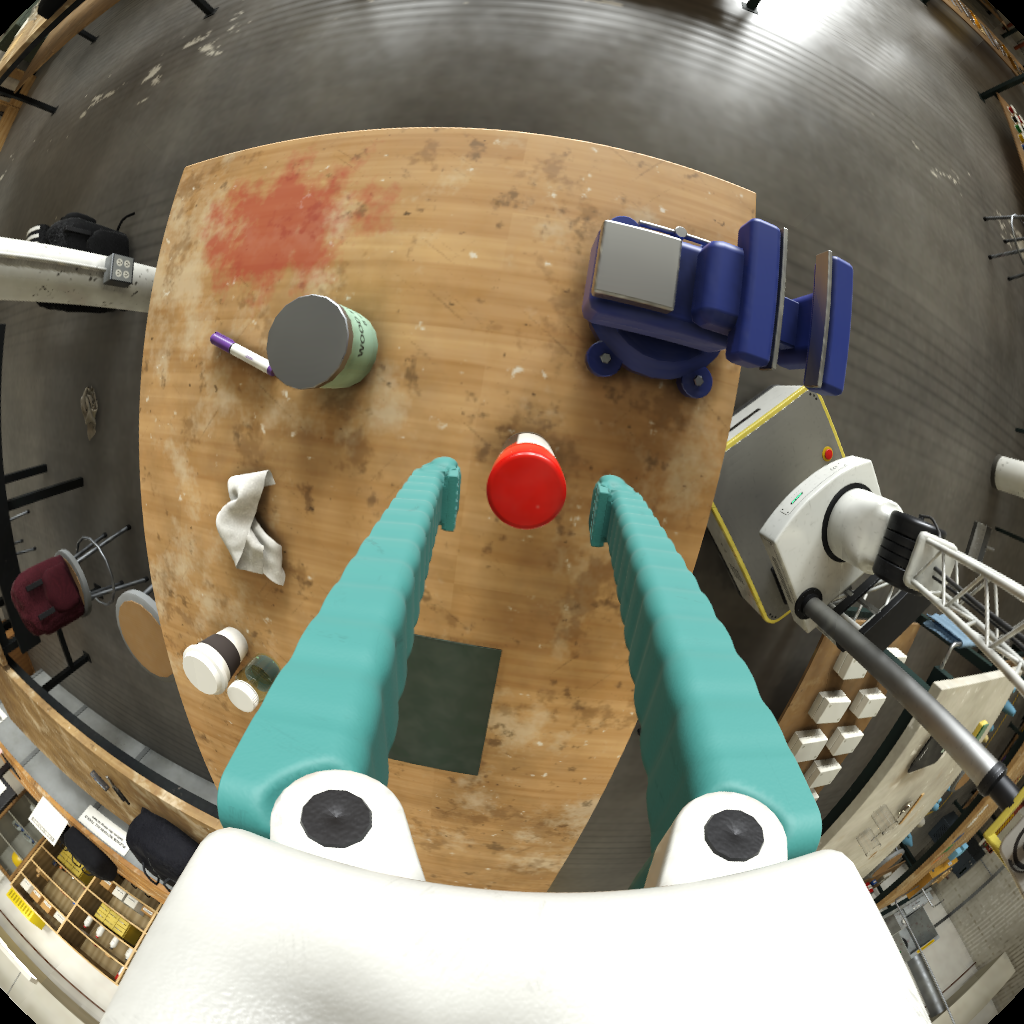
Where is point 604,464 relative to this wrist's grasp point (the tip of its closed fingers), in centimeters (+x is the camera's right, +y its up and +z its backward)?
(10.7, 5.1, -21.7)

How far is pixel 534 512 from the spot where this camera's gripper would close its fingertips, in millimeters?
34

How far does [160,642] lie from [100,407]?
1.422 meters

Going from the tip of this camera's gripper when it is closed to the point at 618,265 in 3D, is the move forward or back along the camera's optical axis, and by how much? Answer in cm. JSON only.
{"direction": "forward", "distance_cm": 3.3}

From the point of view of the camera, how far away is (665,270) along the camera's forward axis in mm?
334

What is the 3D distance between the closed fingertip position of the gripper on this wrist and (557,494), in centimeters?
3.8

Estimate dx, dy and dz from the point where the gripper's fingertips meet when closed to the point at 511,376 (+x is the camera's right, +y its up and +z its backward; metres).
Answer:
(-0.010, 0.156, -0.193)

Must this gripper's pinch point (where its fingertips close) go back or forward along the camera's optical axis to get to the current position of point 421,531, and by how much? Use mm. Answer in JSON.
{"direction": "back", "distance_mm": 136}

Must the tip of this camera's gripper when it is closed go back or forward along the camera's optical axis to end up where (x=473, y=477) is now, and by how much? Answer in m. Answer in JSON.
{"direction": "forward", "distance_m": 0.228}

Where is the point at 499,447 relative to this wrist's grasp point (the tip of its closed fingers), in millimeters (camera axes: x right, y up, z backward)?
(-25, 71, -217)

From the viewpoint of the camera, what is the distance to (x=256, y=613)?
602 millimetres

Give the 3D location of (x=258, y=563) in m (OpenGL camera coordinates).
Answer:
(-0.378, -0.077, -0.547)

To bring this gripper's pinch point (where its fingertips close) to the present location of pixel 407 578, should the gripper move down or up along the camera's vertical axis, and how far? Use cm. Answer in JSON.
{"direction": "down", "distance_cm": 2.9}

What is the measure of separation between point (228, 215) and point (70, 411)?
2.234m

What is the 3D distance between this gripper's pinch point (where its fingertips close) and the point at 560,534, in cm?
25.2

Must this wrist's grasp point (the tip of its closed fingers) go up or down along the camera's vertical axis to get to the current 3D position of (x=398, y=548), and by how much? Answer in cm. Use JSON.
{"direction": "down", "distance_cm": 2.1}

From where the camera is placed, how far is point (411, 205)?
43.7cm

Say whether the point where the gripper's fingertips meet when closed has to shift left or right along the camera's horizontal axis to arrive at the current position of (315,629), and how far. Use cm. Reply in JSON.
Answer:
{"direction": "left", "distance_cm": 5.5}

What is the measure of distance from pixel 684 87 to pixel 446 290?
1.672 m

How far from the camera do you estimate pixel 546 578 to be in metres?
0.563
